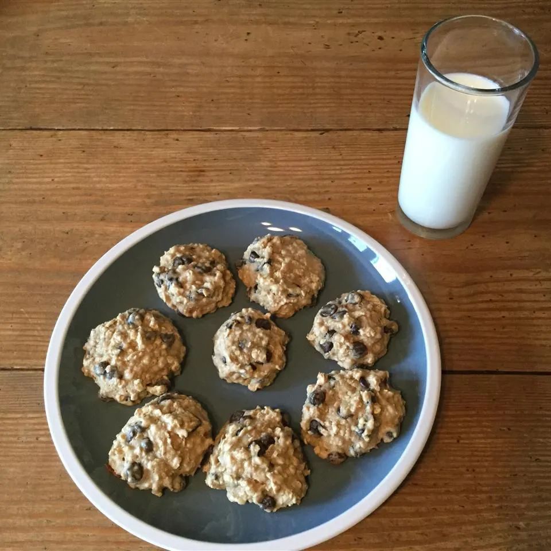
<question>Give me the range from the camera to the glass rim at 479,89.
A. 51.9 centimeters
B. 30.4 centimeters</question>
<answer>A</answer>
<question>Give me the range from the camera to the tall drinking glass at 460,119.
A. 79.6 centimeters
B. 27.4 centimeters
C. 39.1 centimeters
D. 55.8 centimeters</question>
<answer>D</answer>
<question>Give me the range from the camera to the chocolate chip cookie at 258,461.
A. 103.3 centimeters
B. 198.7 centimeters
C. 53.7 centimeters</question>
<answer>C</answer>
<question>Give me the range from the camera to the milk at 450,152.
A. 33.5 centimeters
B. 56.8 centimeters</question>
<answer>B</answer>
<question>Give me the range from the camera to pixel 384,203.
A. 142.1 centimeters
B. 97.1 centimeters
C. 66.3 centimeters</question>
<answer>C</answer>
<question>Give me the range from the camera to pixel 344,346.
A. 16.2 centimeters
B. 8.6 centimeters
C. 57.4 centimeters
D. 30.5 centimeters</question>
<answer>C</answer>
